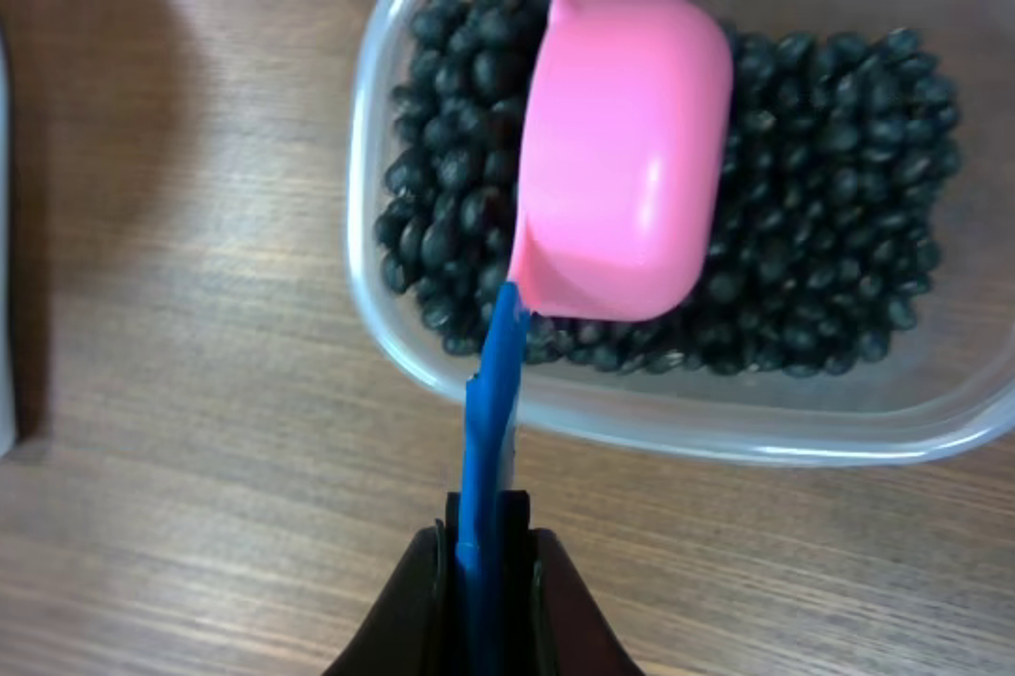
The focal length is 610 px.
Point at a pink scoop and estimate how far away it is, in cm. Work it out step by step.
Location: (628, 111)
Opposite edges: (522, 146), (718, 170)
Span in pixels = sqrt((718 - 522)^2 + (170 - 146)^2) = 197 px
Real span ≈ 4.1 cm
Distance from the camera = focal length * real span / span in pixels = 610 * 4.1 / 197 = 12.7 cm
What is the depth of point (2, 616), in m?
0.27
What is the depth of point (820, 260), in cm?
16.7
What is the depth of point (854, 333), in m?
0.17
